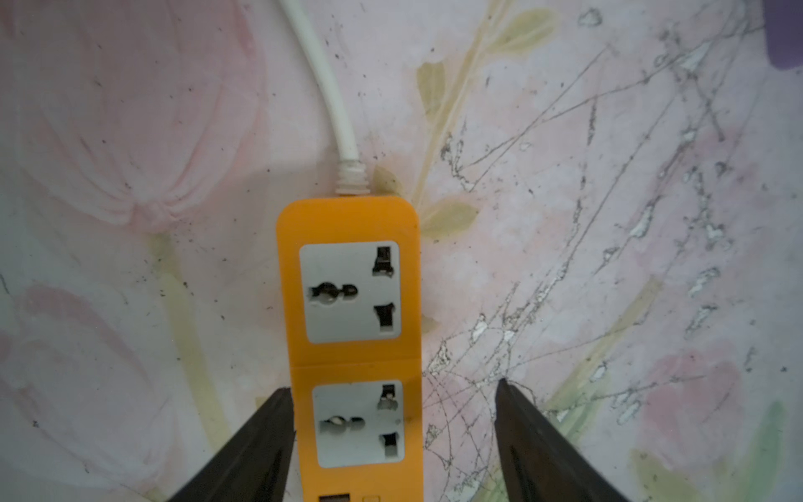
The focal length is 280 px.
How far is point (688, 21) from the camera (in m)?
0.12
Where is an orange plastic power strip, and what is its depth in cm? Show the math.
Position in the image: (347, 218)
Opposite edges: (288, 350), (420, 348)
Size in the image = sqrt((420 - 288)^2 + (350 - 348)^2) = 132 px
Physical size: about 4.6 cm
Distance = focal length * physical size / size in the image = 280 * 4.6 / 132 = 9.8 cm
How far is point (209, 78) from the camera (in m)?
0.11
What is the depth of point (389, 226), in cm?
9.2
